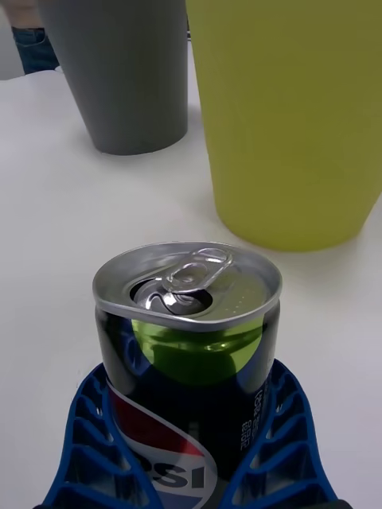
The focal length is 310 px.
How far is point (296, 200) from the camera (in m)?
0.241
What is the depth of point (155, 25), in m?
0.347
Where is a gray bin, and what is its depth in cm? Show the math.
Pixel: (129, 76)
Opposite edges: (66, 77), (186, 77)
Size in the image = 186 - 66 = 120 px
Physical size ≈ 15.8 cm
Depth = focal length × physical size / size in the image = 310 × 15.8 / 120 = 40.8 cm
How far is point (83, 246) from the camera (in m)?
0.312
